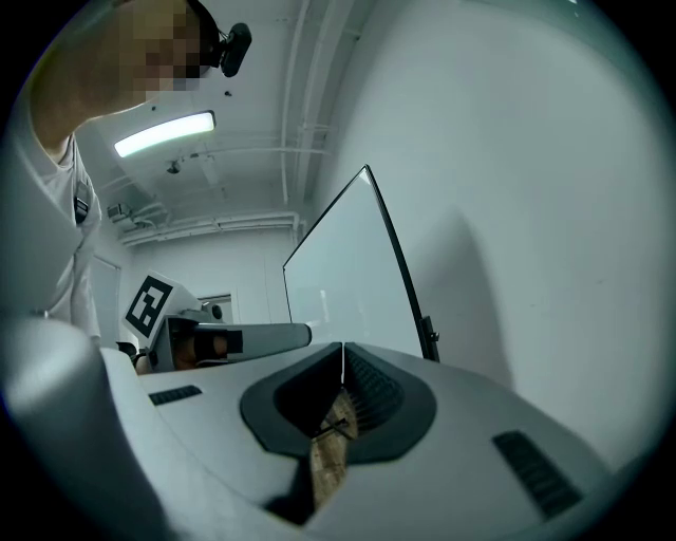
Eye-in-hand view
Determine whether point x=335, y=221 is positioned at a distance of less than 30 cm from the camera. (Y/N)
N
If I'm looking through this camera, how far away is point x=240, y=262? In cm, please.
227.9 cm or so.
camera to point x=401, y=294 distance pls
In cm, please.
46.1 cm, roughly.
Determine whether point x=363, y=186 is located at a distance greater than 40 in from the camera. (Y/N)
N
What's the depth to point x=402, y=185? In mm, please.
812 mm.
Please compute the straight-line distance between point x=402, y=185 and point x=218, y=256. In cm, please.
About 271.3 cm.
